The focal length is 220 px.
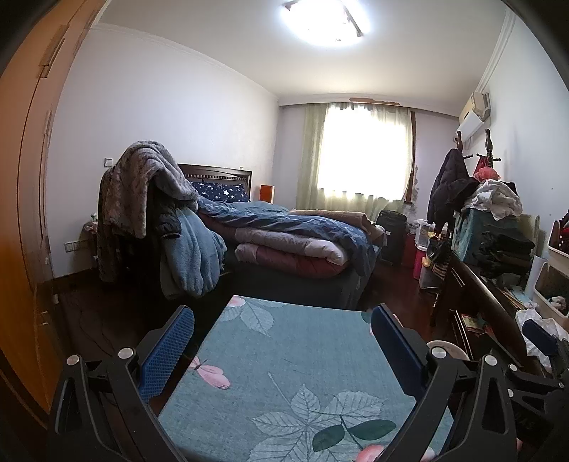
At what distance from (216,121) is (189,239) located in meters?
2.350

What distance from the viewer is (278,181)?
3791 millimetres

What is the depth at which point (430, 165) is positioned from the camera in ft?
8.371

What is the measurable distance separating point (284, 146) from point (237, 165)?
42.73 inches

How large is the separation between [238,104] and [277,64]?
2.730ft

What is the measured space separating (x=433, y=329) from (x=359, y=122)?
10.132 ft

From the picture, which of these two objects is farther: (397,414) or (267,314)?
(267,314)

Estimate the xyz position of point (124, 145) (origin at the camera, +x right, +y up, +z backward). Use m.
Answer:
(-1.502, 0.945, -1.537)

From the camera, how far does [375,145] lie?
289.8cm

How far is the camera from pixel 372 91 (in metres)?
2.508

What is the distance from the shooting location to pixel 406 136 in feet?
8.609

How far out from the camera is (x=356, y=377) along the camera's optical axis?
1.298 feet

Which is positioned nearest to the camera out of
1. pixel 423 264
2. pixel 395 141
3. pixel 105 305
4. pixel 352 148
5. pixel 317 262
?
pixel 317 262

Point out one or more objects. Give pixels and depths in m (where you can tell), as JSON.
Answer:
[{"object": "teal floral-cloth table", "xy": [285, 355], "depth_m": 0.464}, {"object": "wooden wardrobe", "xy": [25, 213]}, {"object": "bed", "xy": [292, 245], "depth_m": 0.959}]

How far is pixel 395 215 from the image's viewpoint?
8.990 feet

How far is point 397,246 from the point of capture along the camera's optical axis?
2726 mm

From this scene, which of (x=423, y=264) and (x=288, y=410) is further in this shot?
(x=423, y=264)

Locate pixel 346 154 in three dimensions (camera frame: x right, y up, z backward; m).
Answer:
(1.049, 1.421, -3.149)
